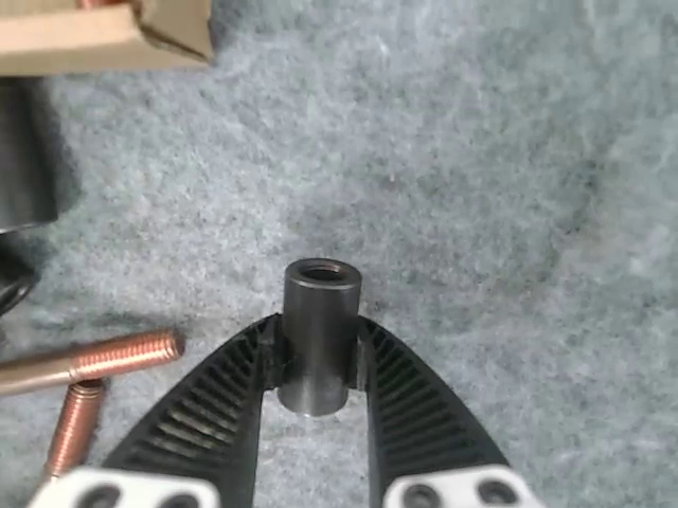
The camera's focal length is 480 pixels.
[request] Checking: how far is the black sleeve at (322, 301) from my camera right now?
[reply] 106 mm.
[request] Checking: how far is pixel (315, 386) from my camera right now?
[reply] 112 mm.
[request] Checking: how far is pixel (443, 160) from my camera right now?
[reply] 124 mm.
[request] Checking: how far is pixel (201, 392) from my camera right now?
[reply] 92 mm.
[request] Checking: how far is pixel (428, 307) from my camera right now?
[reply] 133 mm.
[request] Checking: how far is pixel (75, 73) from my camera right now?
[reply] 122 mm.
